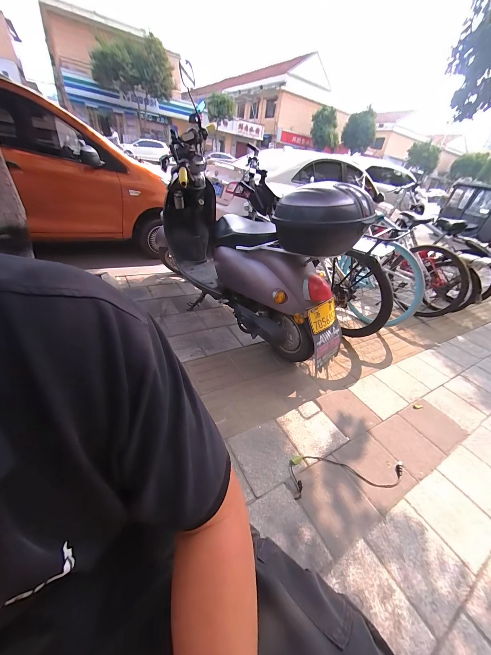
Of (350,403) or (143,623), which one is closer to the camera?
(143,623)

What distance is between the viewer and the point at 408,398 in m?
1.332

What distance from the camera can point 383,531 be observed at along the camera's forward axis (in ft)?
2.672

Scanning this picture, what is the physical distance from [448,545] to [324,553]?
1.425 ft

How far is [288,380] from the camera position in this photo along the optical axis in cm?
132.9

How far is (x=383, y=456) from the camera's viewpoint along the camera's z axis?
1031 mm

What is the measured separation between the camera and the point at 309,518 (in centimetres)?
82.0

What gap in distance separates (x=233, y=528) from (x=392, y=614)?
0.795 m

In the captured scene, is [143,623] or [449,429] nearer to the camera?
[143,623]

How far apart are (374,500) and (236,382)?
2.377ft

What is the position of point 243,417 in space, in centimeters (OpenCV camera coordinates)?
(-0.7, 40.6, 110.8)

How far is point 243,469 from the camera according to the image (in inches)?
36.42

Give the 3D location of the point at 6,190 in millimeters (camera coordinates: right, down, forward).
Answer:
(-1059, -608, 1088)

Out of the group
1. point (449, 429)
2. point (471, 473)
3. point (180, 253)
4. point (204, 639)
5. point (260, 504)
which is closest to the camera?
point (204, 639)

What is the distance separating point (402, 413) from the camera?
124.5 centimetres

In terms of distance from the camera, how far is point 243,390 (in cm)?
122.7

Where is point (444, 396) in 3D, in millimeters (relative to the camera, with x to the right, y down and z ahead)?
(1107, 387, 1367)

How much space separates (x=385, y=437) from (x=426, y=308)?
1706 mm

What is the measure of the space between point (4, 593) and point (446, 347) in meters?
2.304

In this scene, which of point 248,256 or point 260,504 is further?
point 248,256

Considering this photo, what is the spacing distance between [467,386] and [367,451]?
910 mm

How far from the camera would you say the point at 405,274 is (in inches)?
80.47

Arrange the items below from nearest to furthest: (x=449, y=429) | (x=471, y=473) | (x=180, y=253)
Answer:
1. (x=471, y=473)
2. (x=449, y=429)
3. (x=180, y=253)
